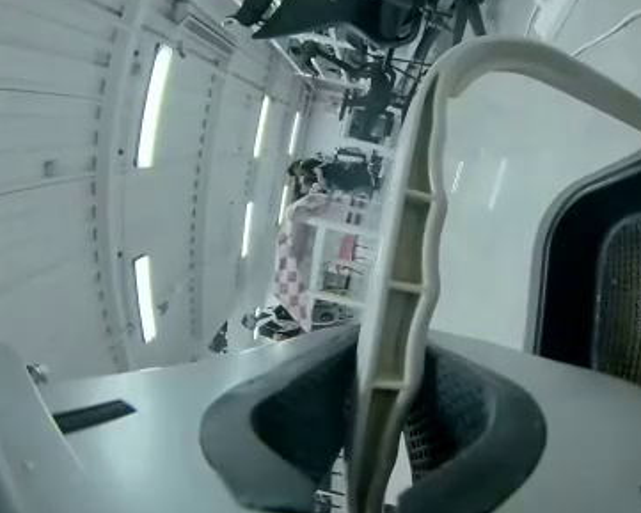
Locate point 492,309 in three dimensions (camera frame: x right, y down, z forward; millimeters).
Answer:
(416, 150, 588)

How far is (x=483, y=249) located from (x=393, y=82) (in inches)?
62.94

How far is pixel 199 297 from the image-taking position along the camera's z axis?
4.757 meters

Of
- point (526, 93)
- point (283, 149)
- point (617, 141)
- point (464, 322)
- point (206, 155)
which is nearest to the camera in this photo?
point (617, 141)

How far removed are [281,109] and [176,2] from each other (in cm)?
256.8

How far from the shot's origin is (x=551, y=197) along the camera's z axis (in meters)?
0.400

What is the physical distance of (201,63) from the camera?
2.955 metres

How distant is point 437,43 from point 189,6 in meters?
2.580

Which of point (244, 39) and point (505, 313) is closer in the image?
point (505, 313)

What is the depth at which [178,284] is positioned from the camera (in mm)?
4335

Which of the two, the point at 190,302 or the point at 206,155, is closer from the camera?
the point at 206,155

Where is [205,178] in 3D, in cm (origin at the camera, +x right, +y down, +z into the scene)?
(-178.9, -112.0, 396.0)

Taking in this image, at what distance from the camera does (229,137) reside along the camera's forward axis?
4051 mm

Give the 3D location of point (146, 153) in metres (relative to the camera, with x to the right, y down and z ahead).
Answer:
(-1.719, -0.900, 2.347)

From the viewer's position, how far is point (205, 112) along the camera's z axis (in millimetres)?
3542

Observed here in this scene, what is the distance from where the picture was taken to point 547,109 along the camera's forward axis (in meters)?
0.398

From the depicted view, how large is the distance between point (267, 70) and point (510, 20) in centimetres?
468.8

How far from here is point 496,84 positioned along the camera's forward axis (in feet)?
2.107

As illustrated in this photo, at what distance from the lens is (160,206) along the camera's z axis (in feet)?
11.133

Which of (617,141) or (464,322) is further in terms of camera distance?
(464,322)

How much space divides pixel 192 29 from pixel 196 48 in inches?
19.44

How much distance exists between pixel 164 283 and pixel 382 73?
396.0cm

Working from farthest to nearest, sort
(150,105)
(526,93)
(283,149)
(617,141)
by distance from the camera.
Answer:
(283,149), (150,105), (526,93), (617,141)
